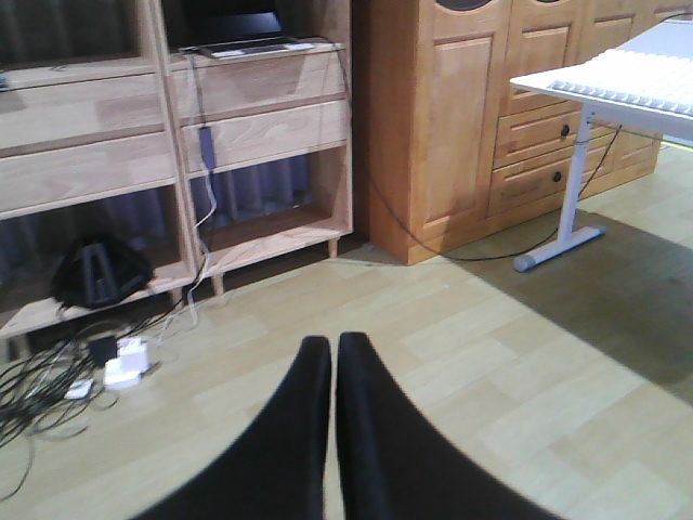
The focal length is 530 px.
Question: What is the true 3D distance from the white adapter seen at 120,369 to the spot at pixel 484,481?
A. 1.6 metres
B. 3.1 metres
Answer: A

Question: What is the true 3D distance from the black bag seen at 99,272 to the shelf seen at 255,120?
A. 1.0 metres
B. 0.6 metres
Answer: B

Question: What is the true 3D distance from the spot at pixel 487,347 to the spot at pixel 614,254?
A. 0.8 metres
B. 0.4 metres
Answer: A

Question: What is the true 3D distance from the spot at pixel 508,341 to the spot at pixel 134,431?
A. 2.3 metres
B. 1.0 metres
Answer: B

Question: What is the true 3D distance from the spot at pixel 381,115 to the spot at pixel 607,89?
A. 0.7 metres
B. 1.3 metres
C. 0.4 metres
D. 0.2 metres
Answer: A

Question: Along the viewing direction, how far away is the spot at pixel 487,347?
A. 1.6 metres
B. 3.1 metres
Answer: A

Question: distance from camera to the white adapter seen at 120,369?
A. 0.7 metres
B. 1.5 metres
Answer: B

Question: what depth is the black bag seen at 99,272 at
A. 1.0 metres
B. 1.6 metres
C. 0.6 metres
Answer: B

